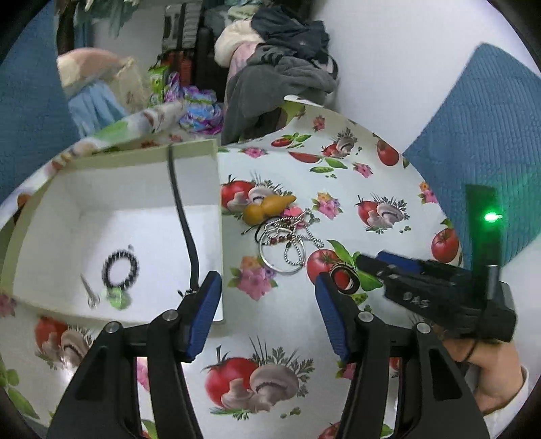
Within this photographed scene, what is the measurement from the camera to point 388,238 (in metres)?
0.32

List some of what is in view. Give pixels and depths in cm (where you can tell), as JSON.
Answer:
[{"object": "orange pendant", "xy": [267, 208], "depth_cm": 27.5}, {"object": "white box", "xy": [216, 176]}, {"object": "black cord", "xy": [184, 223]}, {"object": "black bead bracelet", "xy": [120, 271]}, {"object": "silver pin", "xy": [88, 291]}]

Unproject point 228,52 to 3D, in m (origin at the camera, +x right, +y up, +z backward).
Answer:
(-0.215, 0.926, -0.830)

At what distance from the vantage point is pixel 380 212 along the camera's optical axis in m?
0.36

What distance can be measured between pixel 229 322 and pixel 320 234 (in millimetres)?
179

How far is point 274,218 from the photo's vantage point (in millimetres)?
292

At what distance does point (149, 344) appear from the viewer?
56 mm

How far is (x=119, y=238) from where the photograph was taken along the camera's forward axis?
0.747 feet

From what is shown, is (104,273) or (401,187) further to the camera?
(401,187)

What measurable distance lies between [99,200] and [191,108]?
3.552 ft

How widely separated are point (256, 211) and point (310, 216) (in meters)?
0.10

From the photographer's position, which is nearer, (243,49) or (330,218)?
(330,218)

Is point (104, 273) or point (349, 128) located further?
point (349, 128)

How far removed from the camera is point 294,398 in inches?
6.56

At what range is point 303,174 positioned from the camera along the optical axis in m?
0.37

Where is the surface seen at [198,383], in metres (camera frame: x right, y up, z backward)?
(-0.071, -0.165, -0.156)

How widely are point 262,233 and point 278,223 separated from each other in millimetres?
29

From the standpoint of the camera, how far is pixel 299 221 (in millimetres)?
298
